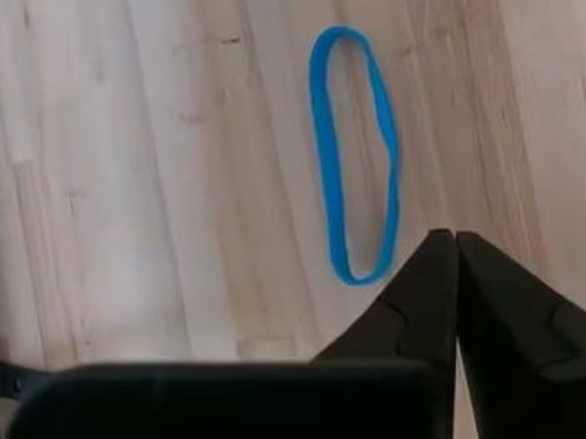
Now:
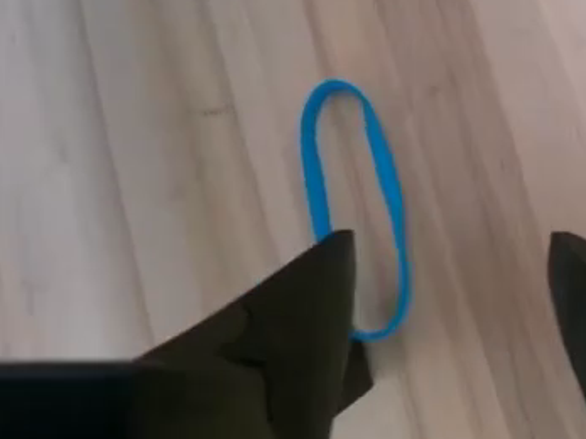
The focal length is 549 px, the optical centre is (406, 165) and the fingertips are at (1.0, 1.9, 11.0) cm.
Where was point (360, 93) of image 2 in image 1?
[366, 43]
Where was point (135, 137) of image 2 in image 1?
[165, 62]
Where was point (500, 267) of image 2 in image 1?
[491, 215]
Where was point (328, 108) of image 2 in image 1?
[338, 49]
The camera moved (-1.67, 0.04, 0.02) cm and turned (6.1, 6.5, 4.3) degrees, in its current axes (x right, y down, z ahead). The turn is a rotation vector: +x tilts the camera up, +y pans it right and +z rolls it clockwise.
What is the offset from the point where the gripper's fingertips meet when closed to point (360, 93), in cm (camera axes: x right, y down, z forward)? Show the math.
In image 1: (366, 43)
Lens distortion: small
Without the rotation = (366, 43) rotated by (-6.1, -6.5, -4.3) degrees = (297, 107)
Parallax in x = 297 - 360 = -63 px
Pixels from centre = 297 - 406 = -109 px
Depth = (focal length * move right - pixels from centre * move ahead) / parallax = (549 * (-1.67) - (-109) * 0.02) / (-63) = (-916.83 - (-2.18)) / (-63) = -914.65 / (-63) = 14.5 cm
Right of the camera = (x - centre x) * depth / focal length = (360 - 406) * 14.5 / 549 = -1.2 cm
Down from the camera = (y - centre y) * depth / focal length = (93 - 165) * 14.5 / 549 = -1.9 cm
From the fingertips = (right, down, depth) - fingertips = (-1.2, -1.9, 14.5) - (1.0, 1.9, 11.0) = (-2.2, -3.8, 3.5) cm
Would closing now pinch that exact spot? no
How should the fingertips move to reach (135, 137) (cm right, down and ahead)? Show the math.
In image 1: (165, 62)
Lens distortion: small
Without the rotation = (165, 62) rotated by (-6.1, -6.5, -4.3) degrees = (85, 139)
Parallax in x = 85 - 135 = -50 px
Pixels from centre = 85 - 406 = -321 px
Depth = (focal length * move right - pixels from centre * move ahead) / parallax = (549 * (-1.67) - (-321) * 0.02) / (-50) = (-916.83 - (-6.42)) / (-50) = -910.41 / (-50) = 18.2 cm
Right of the camera = (x - centre x) * depth / focal length = (135 - 406) * 18.2 / 549 = -9.0 cm
Down from the camera = (y - centre y) * depth / focal length = (137 - 165) * 18.2 / 549 = -0.9 cm
From the fingertips = (right, down, depth) - fingertips = (-9.0, -0.9, 18.2) - (1.0, 1.9, 11.0) = (-10.0, -2.8, 7.2) cm
Would closing now pinch that exact spot? no
